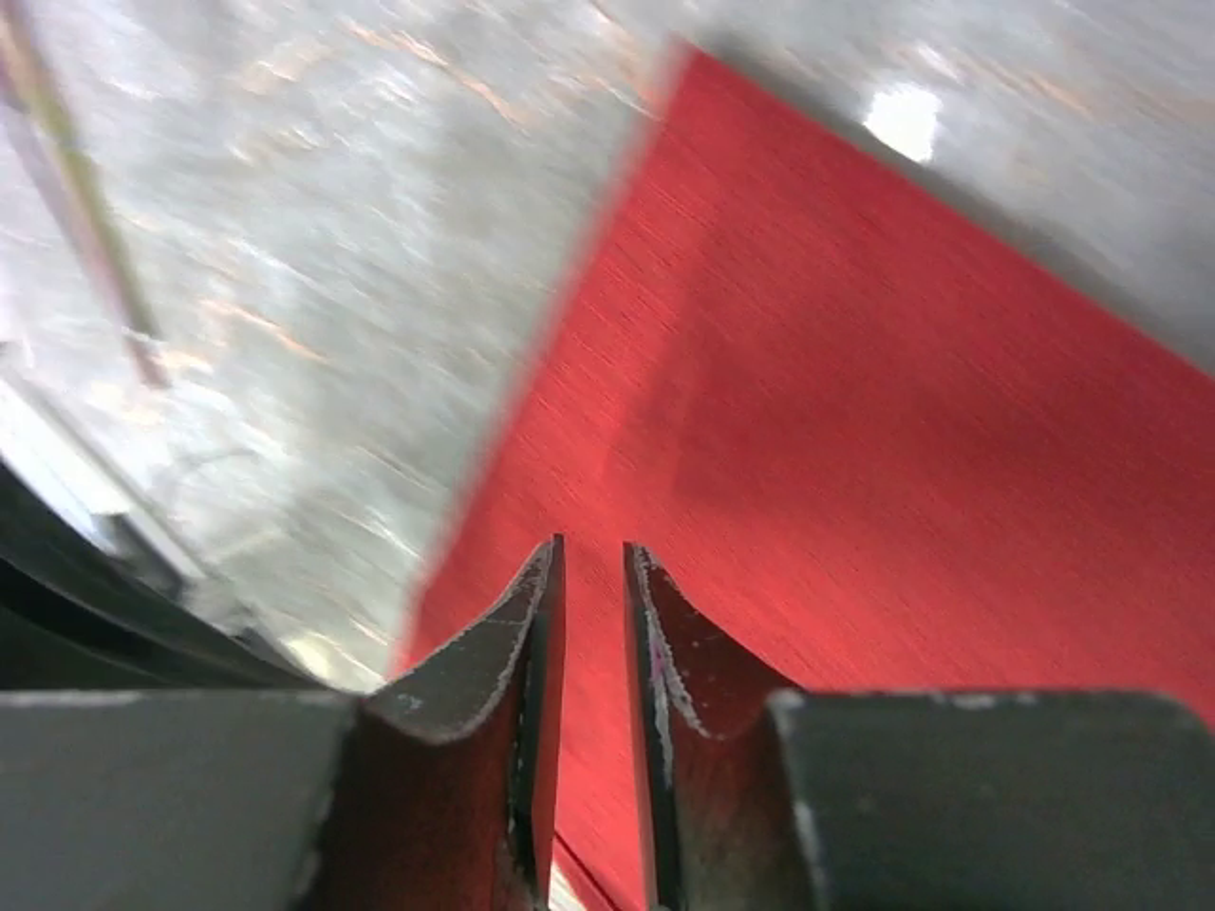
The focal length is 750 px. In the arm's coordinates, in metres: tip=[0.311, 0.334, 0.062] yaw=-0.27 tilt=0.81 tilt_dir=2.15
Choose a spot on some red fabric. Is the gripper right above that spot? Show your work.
Red fabric: at (897, 456)
Where the gripper would land: (713, 486)
Gap right in the picture ≈ 0.043 m
Gap up in the picture ≈ 0.018 m
Picture right, in the arm's axes = (cos(yaw), sin(yaw)) = (cos(-0.27), sin(-0.27)) = (0.964, -0.267)
Picture up, in the arm's axes = (-sin(yaw), cos(yaw)) = (0.267, 0.964)
Move = gap right · picture right + gap up · picture up = 0.043 · (0.964, -0.267) + 0.018 · (0.267, 0.964) = (0.046, 0.006) m
New position = tip + move = (0.311, 0.334) + (0.046, 0.006) = (0.357, 0.340) m
Length of the move = √(0.046² + 0.006²) = 0.046 m
Lined up (within 0.02 m)? 0.046 ≥ 0.02, so no
